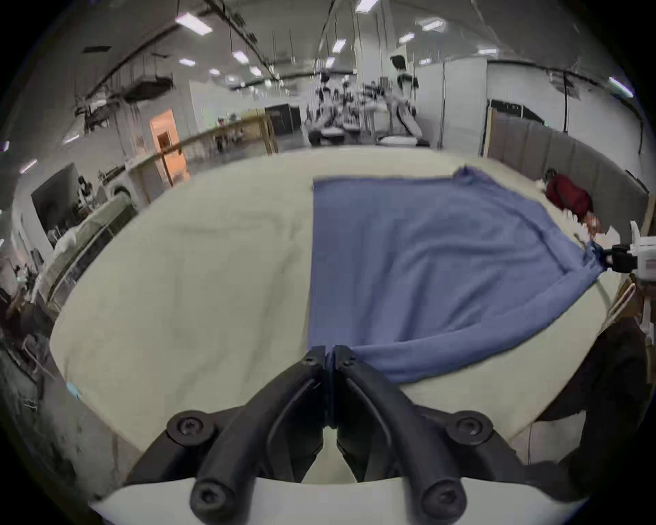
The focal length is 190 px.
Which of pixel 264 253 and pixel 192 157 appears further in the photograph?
pixel 192 157

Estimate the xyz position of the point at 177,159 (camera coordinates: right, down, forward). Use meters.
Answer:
(-5.314, -3.640, 4.834)

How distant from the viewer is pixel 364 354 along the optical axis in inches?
5.06

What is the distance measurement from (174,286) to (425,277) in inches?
13.23

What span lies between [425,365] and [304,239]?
0.219 meters

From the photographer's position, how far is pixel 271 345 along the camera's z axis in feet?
0.530

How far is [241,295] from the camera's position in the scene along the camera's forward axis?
0.679 ft

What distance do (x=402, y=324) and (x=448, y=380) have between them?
0.068 meters

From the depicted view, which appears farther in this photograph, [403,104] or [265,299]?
[403,104]

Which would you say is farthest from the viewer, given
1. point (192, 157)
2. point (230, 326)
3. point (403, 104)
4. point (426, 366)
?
point (192, 157)

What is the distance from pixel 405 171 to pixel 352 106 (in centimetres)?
465.2

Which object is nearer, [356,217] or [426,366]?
[426,366]

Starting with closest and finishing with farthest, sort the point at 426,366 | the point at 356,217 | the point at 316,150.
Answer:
the point at 426,366 → the point at 356,217 → the point at 316,150

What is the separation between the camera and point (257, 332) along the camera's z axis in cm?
17.2

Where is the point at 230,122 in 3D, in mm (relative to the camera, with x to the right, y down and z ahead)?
(-865, -1243, 1286)

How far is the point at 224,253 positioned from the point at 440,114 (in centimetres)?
387.5

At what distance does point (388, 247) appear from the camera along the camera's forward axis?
0.241 meters

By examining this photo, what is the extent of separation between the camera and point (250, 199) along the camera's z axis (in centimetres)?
42.5

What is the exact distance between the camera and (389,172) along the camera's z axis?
51.4 centimetres

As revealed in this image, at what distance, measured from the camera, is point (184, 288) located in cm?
22.2

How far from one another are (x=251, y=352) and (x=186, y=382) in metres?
0.078

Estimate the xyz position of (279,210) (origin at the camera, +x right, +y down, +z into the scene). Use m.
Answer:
(-0.093, -0.101, 0.358)

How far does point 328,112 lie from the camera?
2.930m
